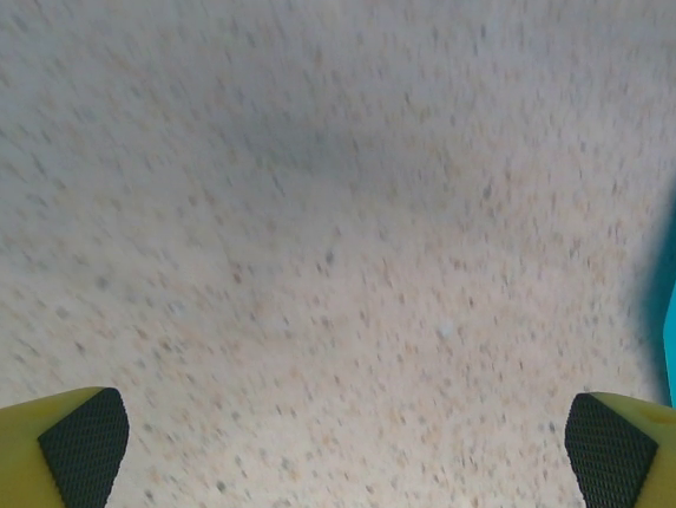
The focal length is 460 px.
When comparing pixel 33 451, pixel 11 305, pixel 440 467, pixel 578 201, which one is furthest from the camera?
pixel 578 201

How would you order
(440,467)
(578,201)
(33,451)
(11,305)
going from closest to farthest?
1. (33,451)
2. (11,305)
3. (440,467)
4. (578,201)

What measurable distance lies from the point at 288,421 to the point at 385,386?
4.5 cm

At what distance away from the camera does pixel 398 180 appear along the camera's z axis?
0.216 m

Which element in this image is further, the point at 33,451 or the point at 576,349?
the point at 576,349

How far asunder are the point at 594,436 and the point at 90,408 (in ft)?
0.300

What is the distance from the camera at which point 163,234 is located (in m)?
0.193

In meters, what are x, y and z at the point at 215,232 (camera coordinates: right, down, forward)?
(-0.053, -0.009, 0.197)

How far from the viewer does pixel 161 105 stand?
0.197 m

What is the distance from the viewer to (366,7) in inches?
8.63

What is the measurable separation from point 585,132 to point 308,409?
0.198 meters

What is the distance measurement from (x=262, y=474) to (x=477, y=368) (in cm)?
10.7

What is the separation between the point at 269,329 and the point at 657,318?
0.202 metres

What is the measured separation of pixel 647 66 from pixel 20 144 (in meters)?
0.315

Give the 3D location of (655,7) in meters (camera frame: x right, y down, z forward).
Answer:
(0.181, -0.140, 0.255)

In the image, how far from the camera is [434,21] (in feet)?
0.742

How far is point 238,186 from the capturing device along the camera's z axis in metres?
0.201

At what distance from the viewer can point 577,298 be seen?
231 mm

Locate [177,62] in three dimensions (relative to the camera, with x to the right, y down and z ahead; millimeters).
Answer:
(-71, -84, 199)

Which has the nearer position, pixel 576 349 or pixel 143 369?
pixel 143 369

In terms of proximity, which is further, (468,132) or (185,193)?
(468,132)

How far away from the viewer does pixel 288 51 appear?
0.210m

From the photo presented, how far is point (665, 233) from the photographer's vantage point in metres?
0.245
